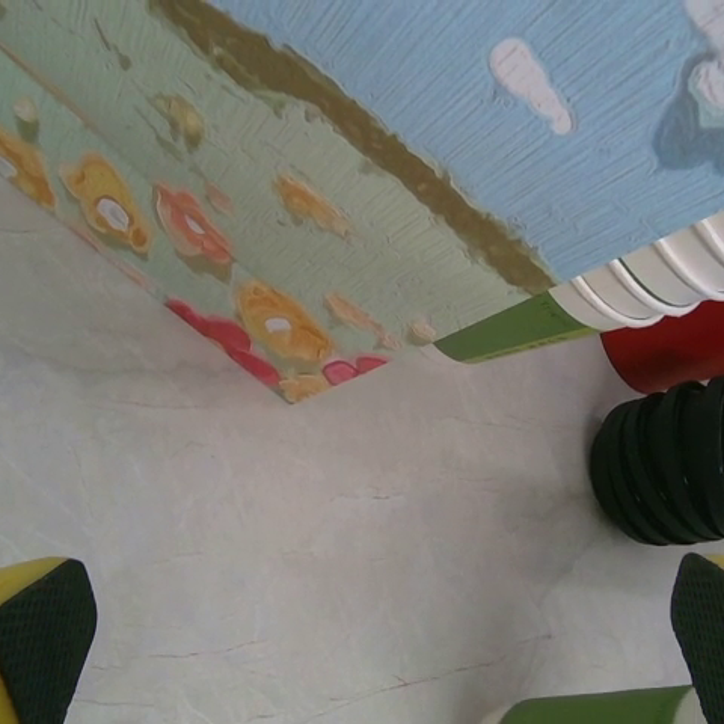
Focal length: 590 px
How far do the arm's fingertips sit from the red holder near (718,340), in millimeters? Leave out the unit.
344
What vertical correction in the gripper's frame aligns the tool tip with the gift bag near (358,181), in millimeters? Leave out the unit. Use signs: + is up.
49
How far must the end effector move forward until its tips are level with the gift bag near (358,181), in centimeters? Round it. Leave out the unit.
8
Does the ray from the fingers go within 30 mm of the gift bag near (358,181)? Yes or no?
no
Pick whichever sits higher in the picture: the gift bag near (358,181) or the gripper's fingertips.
the gift bag near (358,181)
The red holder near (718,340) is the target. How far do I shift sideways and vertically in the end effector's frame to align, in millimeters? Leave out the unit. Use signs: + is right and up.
210, -73
